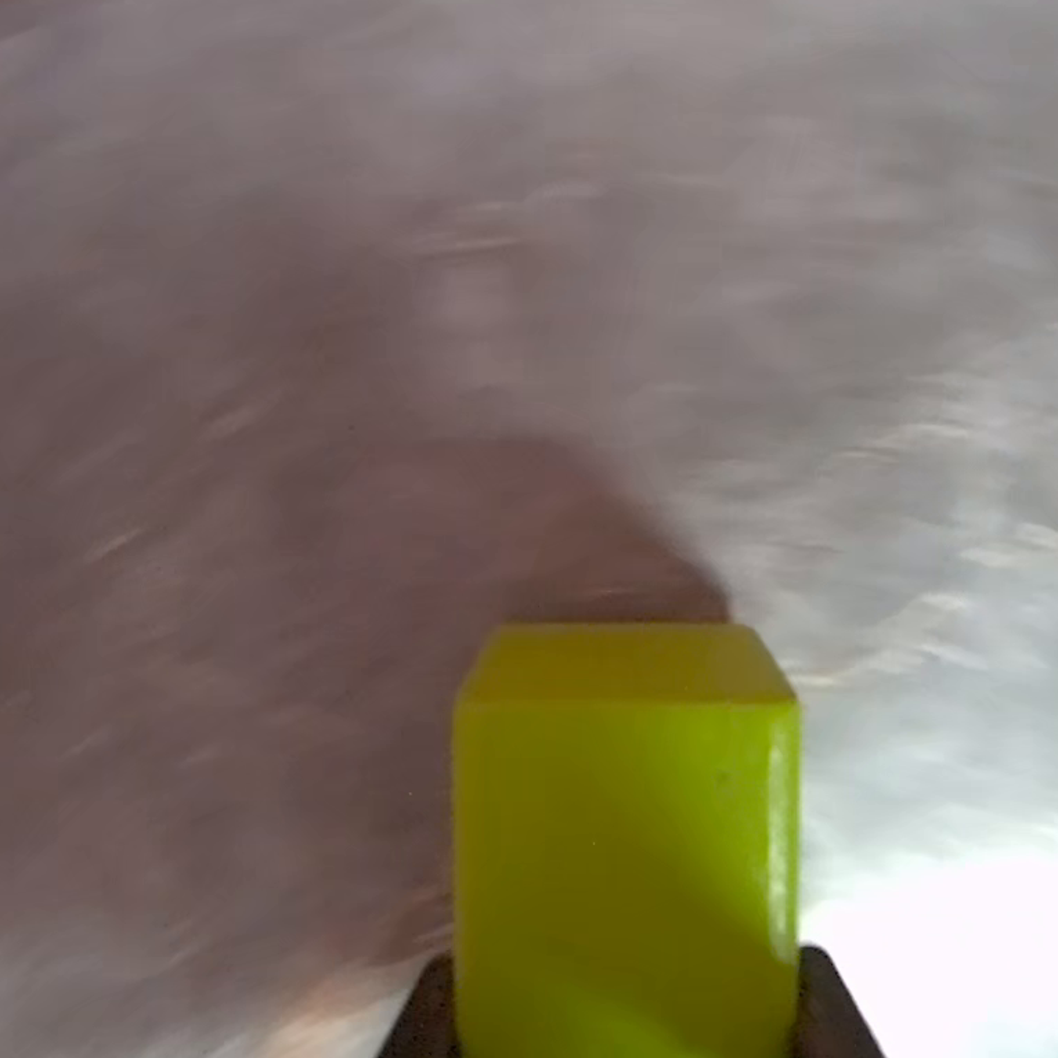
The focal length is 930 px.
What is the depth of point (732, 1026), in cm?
7.7
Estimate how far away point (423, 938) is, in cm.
11.0
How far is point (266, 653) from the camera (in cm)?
10.7
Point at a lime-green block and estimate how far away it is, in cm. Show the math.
Location: (628, 730)
Opposite edges: (455, 967), (795, 967)
Span in the image = 795 - 455 = 340 px
Actual span: about 2.8 cm
Distance from the camera = focal length * actual span / span in the image = 930 * 2.8 / 340 = 7.7 cm
